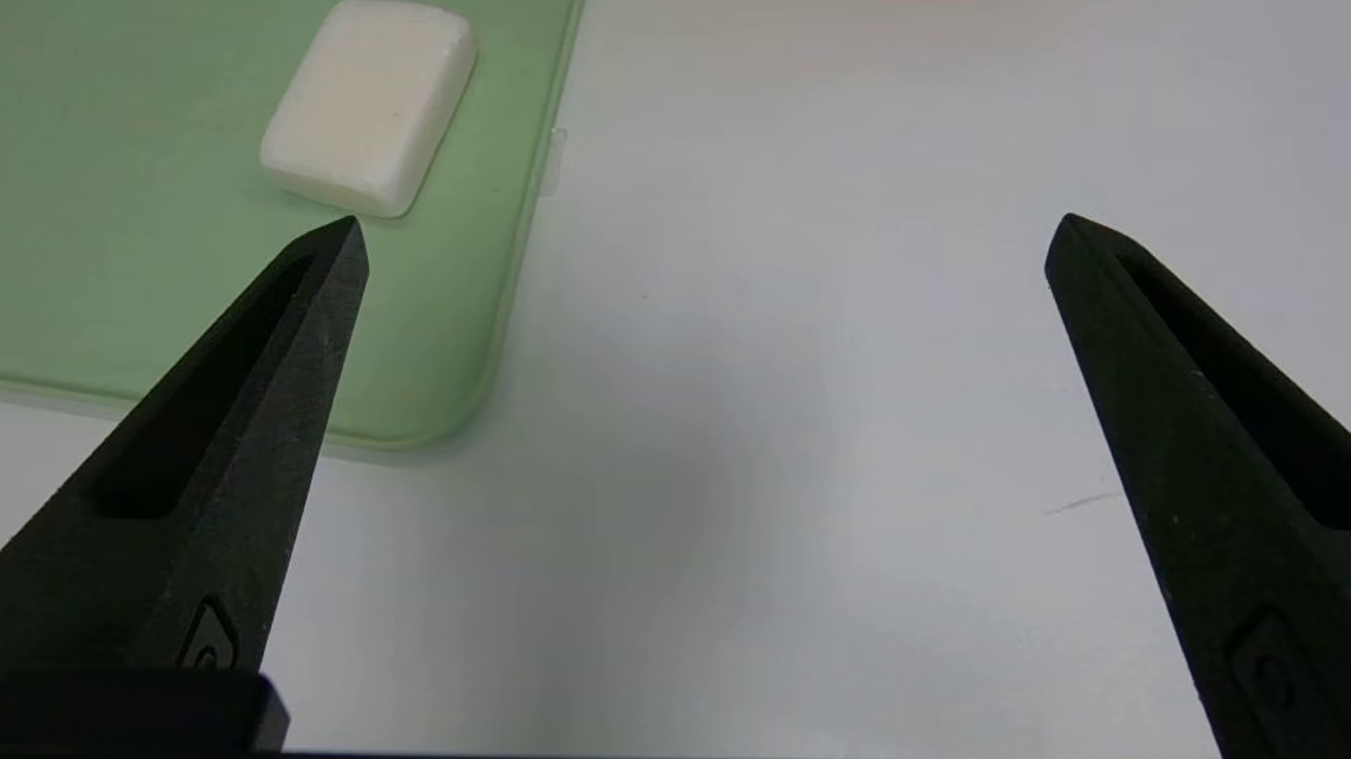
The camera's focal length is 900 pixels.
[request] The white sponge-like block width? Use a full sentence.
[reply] The width across the white sponge-like block works out to 0.062 m.
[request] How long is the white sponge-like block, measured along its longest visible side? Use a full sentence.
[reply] The actual length of the white sponge-like block is close to 0.088 m.
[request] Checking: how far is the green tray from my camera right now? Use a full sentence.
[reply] The distance between the lens and the green tray is 0.392 m.
